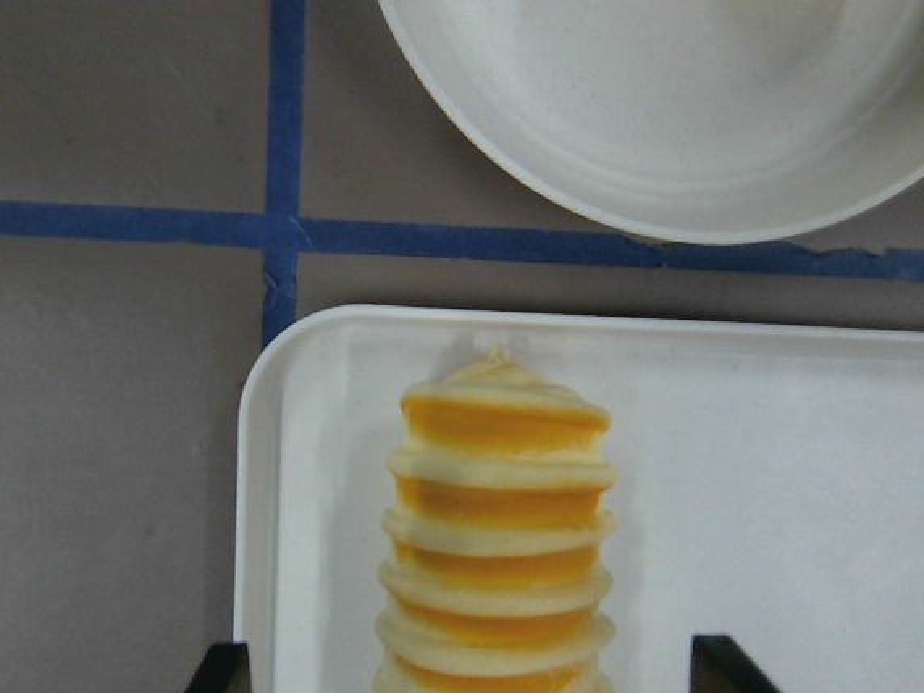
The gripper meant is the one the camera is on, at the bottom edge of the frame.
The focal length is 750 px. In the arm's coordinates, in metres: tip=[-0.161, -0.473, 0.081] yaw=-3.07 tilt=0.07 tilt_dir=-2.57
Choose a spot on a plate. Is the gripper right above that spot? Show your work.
Plate: at (682, 120)
Where the gripper would land: (449, 606)
Offset right in the image ≈ 0.075 m
Offset up in the image ≈ 0.132 m
Image right, in the arm's axes = (cos(yaw), sin(yaw)) = (cos(-3.07), sin(-3.07)) = (-0.997, -0.072)
Image up, in the arm's axes = (-sin(yaw), cos(yaw)) = (0.072, -0.997)
Move = offset right × image right + offset up × image up = 0.075 × (-0.997, -0.072) + 0.132 × (0.072, -0.997) = (-0.065, -0.137) m
Goal = tip + move = (-0.161, -0.473) + (-0.065, -0.137) = (-0.226, -0.610) m
Distance to move = √((-0.065)² + (-0.137)²) = 0.152 m
Lined up (within 0.02 m)? 0.152 ≥ 0.02, so no
